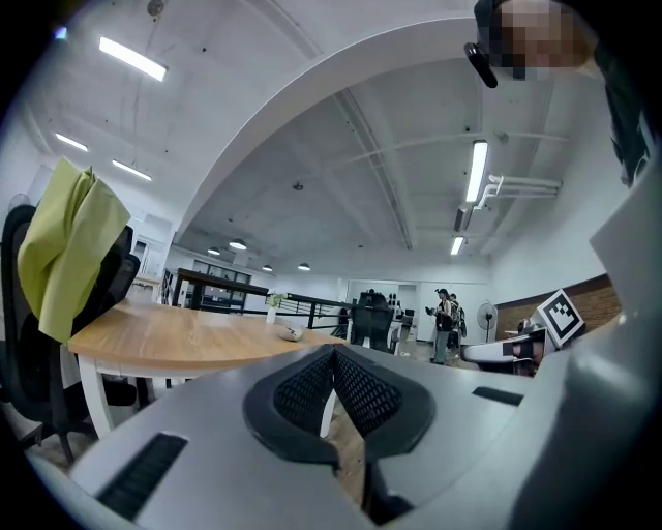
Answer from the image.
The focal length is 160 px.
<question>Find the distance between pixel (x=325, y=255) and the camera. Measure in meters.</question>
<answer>Roughly 6.632 m.</answer>
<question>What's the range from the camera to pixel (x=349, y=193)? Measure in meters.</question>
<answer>I'd estimate 3.545 m.</answer>
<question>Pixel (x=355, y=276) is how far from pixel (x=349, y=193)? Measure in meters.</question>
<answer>It's about 3.281 m.</answer>
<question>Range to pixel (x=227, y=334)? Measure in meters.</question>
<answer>Around 0.628 m.</answer>
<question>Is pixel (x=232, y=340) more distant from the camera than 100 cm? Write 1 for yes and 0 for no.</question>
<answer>0</answer>
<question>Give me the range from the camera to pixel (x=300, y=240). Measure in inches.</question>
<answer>Pixel (x=300, y=240) sits about 243.2 in away.</answer>
